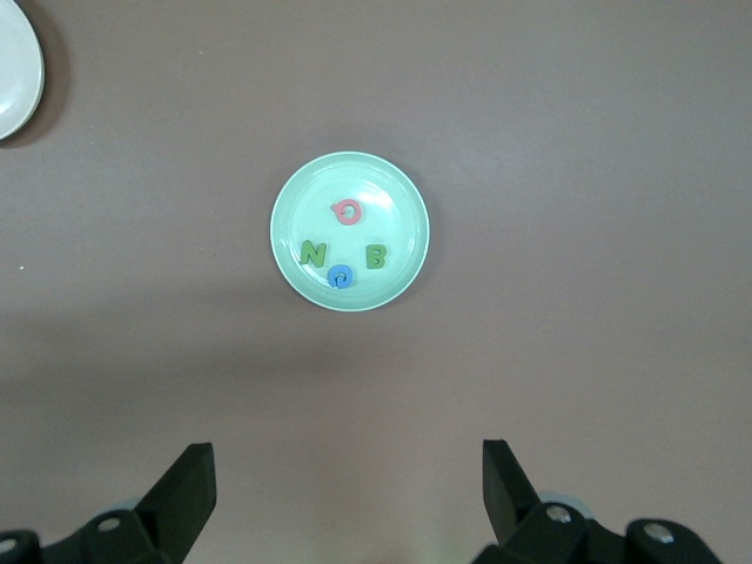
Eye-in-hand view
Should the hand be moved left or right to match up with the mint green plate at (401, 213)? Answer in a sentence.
Relative to the end effector, the mint green plate at (401, 213) falls on the right.
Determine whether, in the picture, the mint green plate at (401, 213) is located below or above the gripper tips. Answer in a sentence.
In the picture, the mint green plate at (401, 213) is above the gripper tips.
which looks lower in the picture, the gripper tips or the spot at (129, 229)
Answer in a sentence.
The gripper tips are lower in the picture.
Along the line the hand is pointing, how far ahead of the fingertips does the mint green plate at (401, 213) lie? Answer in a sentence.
Depth-wise, along the approach, the mint green plate at (401, 213) lies in front of the fingers by 43.0cm.
